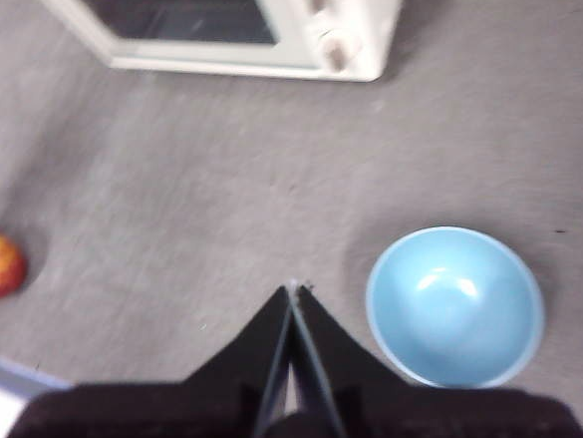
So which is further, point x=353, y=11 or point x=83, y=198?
Point x=83, y=198

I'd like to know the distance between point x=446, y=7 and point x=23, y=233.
56.7 centimeters

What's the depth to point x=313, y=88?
51.5 centimeters

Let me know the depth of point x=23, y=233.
55.4 centimeters

